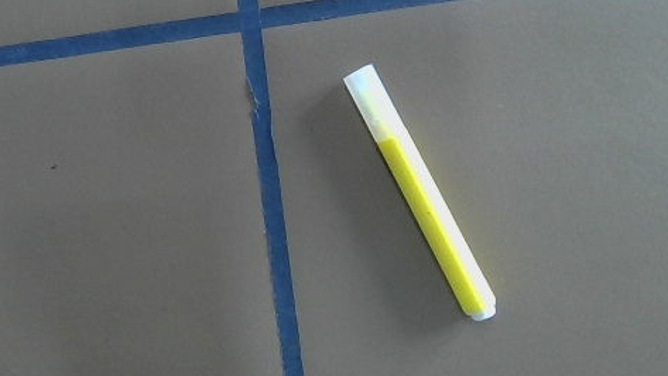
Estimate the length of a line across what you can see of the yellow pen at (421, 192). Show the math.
True size ~ 13.2 cm
Edges: (358, 71), (486, 318)
Apparent size = sqrt((486 - 358)**2 + (318 - 71)**2) = 278 px
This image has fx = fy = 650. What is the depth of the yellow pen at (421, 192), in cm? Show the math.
Depth = focal length * true size / apparent size = 650 * 13.2 / 278 = 30.9 cm
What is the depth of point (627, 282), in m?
0.314
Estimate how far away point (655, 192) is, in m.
0.312
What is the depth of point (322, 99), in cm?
32.2
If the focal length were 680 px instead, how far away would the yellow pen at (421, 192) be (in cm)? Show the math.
Depth = focal length * true size / apparent size = 680 * 13.2 / 278 = 32.3 cm
